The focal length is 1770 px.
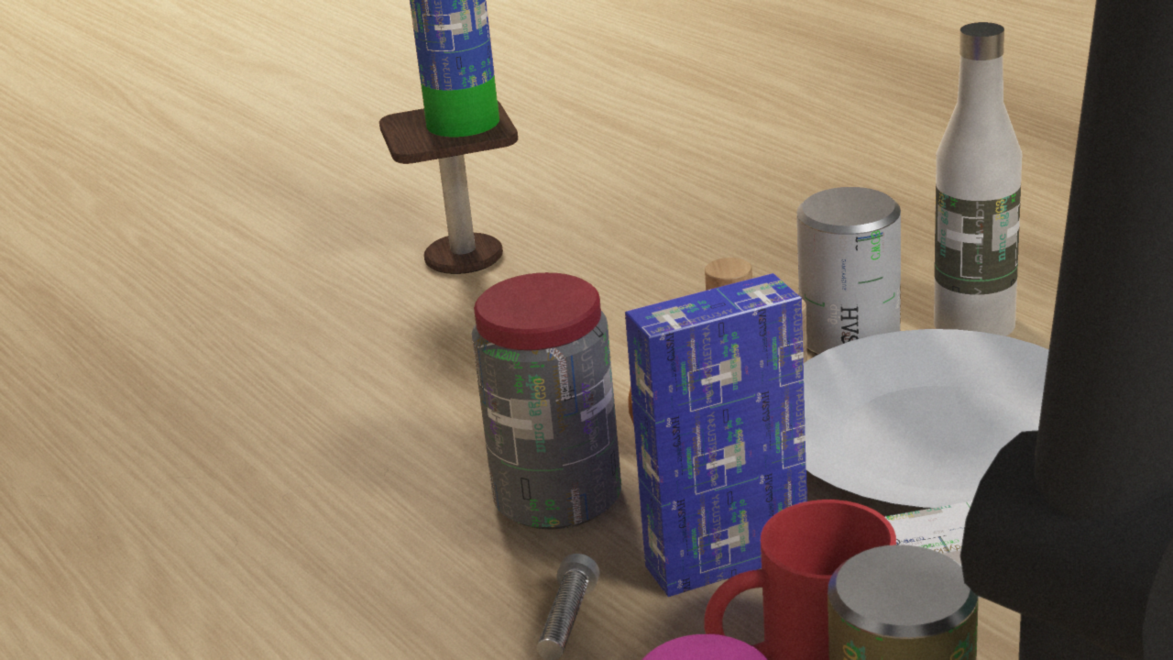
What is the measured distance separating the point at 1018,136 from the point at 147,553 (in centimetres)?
89.3

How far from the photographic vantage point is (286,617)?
108.3 cm

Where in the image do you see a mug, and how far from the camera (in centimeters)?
[795, 592], 94.4 centimeters

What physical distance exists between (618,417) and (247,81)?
2.781ft

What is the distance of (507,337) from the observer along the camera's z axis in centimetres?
107.5

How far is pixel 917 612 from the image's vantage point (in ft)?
2.83

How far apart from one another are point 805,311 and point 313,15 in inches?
40.72

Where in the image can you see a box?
(716, 426)

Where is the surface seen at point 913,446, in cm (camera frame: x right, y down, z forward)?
(21.8, 7.8, 118.4)

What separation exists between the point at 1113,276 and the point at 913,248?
0.74 metres

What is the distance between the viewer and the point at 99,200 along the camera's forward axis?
1.67 meters

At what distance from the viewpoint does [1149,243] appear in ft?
2.29

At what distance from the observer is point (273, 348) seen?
138.7 centimetres

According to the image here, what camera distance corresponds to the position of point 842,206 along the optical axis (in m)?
1.27

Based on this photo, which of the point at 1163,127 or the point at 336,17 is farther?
the point at 336,17

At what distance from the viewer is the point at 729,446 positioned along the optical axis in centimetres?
103.6

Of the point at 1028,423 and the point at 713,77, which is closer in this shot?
the point at 1028,423

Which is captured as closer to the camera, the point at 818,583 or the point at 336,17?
the point at 818,583

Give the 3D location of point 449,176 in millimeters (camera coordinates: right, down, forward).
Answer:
(-113, -126, 1455)
